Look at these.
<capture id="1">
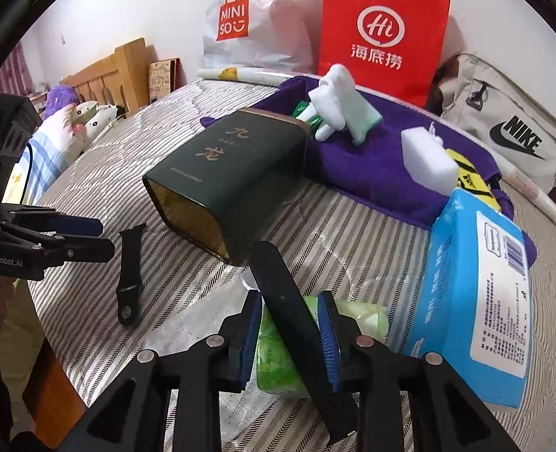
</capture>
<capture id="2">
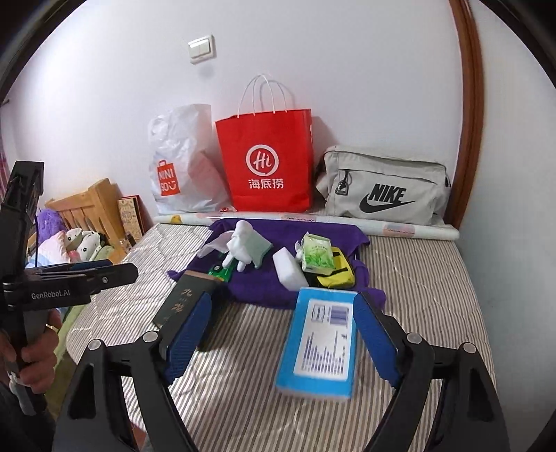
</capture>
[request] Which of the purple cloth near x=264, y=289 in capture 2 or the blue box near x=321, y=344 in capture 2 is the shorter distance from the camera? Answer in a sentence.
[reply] Between the purple cloth near x=264, y=289 in capture 2 and the blue box near x=321, y=344 in capture 2, the one more in the foreground is the blue box.
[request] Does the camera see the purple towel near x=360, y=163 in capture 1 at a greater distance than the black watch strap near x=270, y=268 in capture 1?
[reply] yes
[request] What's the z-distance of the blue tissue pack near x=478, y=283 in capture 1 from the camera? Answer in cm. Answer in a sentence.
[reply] The distance from the camera to the blue tissue pack near x=478, y=283 in capture 1 comes out to 9.4 cm.
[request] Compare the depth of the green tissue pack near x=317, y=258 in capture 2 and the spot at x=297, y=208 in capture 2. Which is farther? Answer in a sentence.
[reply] Looking at the green tissue pack near x=317, y=258 in capture 2 and the spot at x=297, y=208 in capture 2, the one further back is the spot at x=297, y=208 in capture 2.
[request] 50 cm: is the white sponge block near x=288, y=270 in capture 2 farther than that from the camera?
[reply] no
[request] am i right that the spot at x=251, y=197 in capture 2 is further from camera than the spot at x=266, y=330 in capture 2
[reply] yes
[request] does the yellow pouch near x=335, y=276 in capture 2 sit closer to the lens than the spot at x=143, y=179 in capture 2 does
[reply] yes
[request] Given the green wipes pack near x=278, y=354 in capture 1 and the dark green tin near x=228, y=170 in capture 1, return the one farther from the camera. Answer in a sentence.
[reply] Of the green wipes pack near x=278, y=354 in capture 1 and the dark green tin near x=228, y=170 in capture 1, the more remote from the camera is the dark green tin.
